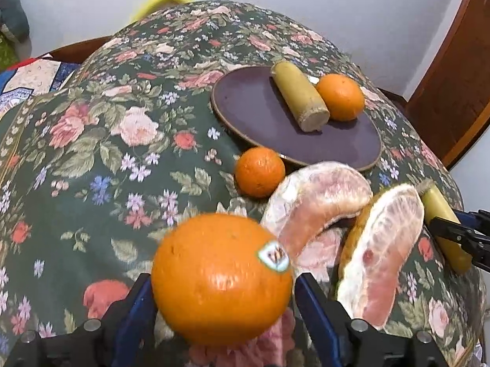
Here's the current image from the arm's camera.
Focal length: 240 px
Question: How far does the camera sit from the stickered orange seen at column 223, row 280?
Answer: 8.4 cm

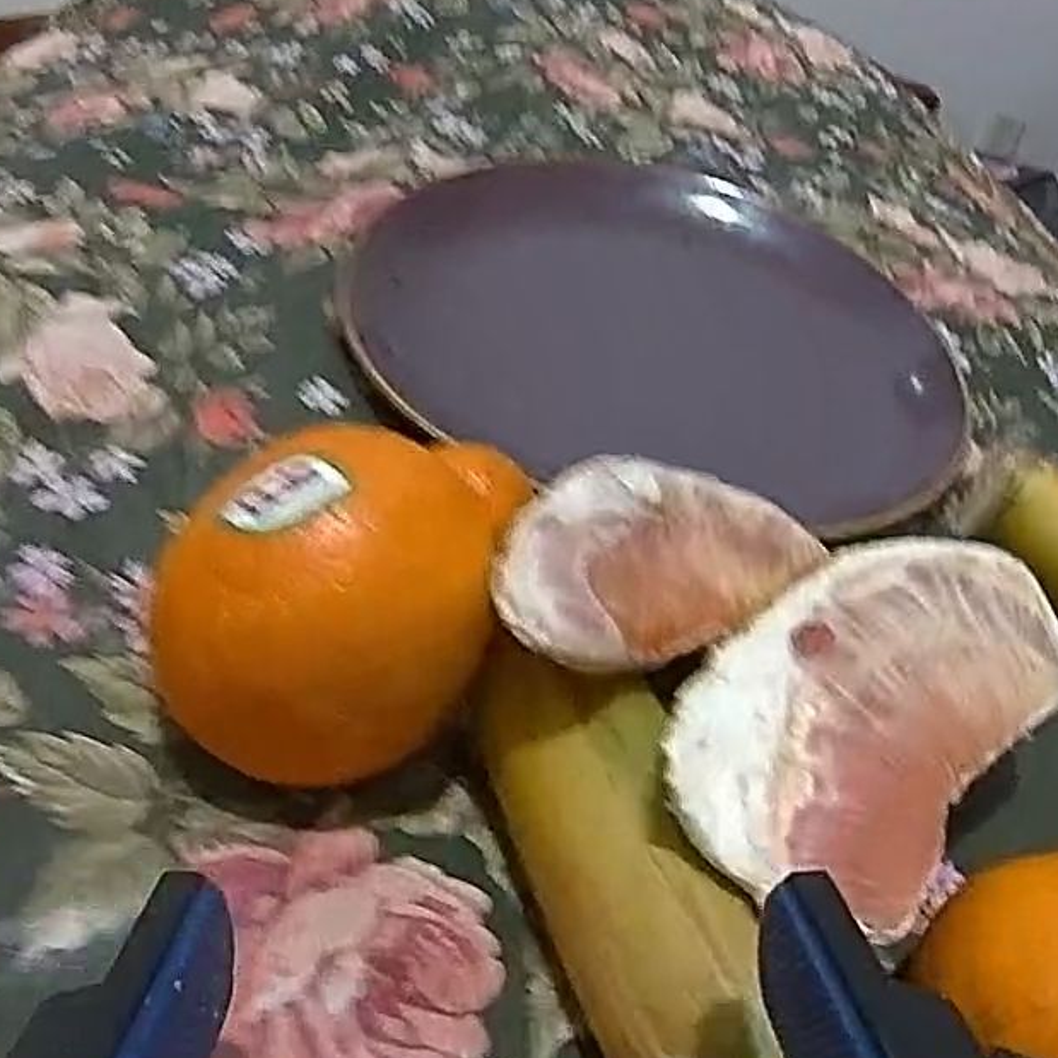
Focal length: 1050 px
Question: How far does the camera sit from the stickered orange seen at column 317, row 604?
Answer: 16.3 cm

